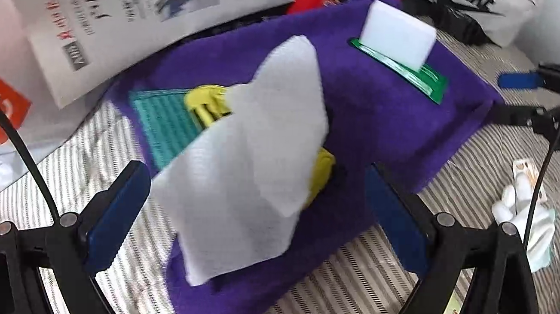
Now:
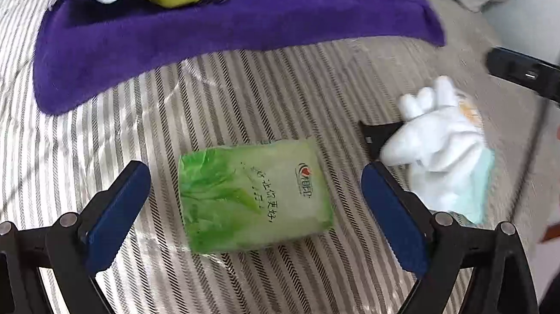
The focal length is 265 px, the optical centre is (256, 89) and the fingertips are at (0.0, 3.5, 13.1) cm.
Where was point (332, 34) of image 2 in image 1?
[433, 166]
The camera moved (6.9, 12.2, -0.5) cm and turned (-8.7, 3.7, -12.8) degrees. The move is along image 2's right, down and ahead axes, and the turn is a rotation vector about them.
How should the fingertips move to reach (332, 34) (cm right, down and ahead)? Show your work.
Match in image 1: (433, 166)
Lens distortion: too large to triangulate
Estimated depth ≈ 21.3 cm
Right of the camera ≈ 6.3 cm
Down from the camera ≈ -4.7 cm
From the fingertips = (right, down, depth) - fingertips = (6.3, -4.7, 21.3) - (0.0, 3.5, 13.1) = (6.3, -8.2, 8.2) cm
Would the fingertips close on that exact spot? no
